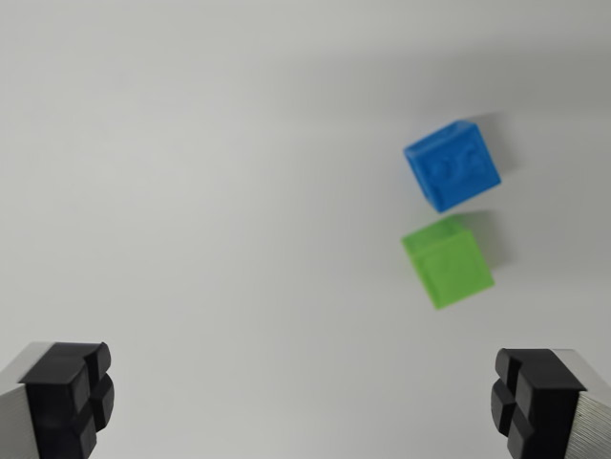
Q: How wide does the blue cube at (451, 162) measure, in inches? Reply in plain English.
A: The blue cube at (451, 162) is approximately 2.3 in in width.
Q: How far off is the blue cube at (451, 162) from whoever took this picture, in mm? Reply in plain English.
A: The blue cube at (451, 162) lies at roughly 389 mm from the camera.
